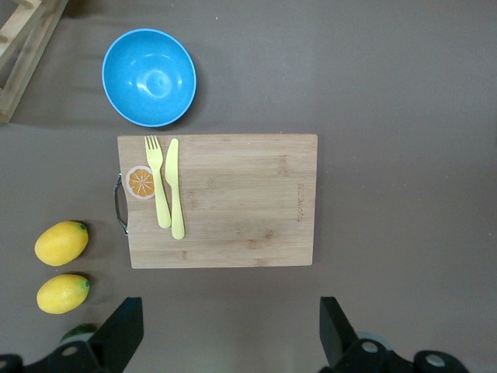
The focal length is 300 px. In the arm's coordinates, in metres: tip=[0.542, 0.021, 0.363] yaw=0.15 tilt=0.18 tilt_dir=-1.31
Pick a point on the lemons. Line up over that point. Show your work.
Lemons: pixel (60, 242)
Going straight down, the gripper lands at: (240, 171)
Gap right in the image ~ -0.292 m
Gap up in the image ~ -0.100 m
Image right, in the arm's axes = (cos(yaw), sin(yaw)) = (cos(0.15), sin(0.15)) = (0.989, 0.149)
Image up, in the arm's axes = (-sin(yaw), cos(yaw)) = (-0.149, 0.989)
Move = gap right * image right + gap up * image up = -0.292 * (0.989, 0.149) + (-0.100) * (-0.149, 0.989) = (-0.274, -0.142) m
Target = tip + move = (0.542, 0.021) + (-0.274, -0.142) = (0.268, -0.121) m
Length of the move = sqrt((-0.274)**2 + (-0.142)**2) = 0.309 m
Lined up before the move (within 0.02 m)? 0.309 >= 0.02, so no
